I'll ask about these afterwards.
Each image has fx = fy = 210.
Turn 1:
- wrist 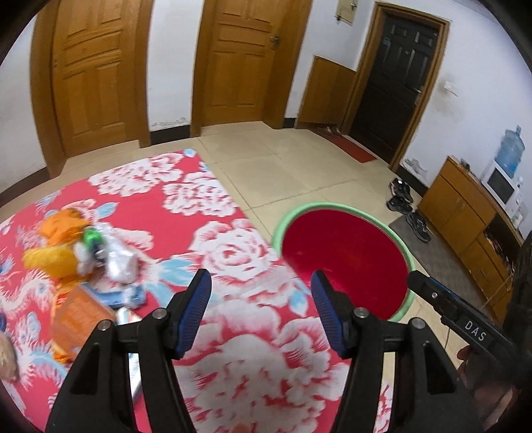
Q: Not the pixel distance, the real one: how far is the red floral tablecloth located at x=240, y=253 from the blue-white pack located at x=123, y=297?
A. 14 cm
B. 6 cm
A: A.
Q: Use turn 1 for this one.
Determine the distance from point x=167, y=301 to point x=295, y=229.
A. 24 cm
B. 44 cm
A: A.
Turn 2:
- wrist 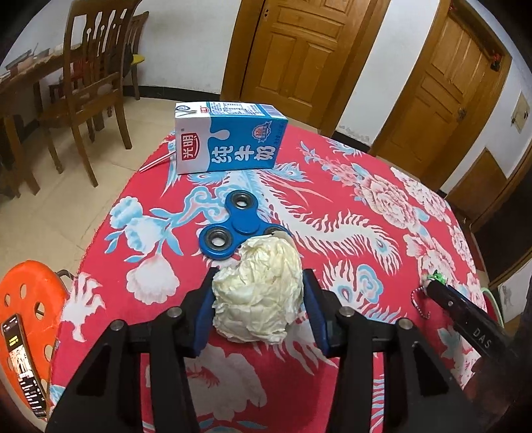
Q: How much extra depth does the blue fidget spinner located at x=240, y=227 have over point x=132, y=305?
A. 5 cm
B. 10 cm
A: A.
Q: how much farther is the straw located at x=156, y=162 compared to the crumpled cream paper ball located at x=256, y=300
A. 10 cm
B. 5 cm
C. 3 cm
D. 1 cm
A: A.
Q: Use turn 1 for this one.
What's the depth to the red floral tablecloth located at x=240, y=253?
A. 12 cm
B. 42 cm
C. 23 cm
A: C.
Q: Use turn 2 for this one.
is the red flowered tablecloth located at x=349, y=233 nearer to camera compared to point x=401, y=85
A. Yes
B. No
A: A.
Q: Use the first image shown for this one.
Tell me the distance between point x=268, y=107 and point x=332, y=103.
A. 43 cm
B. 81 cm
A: B.
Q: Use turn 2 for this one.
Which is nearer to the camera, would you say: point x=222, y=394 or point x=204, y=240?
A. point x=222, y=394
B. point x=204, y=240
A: A.
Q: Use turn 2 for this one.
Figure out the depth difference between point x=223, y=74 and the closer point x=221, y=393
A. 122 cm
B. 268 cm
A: A.
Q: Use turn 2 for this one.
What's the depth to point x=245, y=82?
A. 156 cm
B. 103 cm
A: A.
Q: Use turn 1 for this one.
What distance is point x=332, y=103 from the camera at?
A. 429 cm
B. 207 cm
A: B.
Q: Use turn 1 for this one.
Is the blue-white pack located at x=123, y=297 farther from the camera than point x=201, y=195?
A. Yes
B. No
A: B.
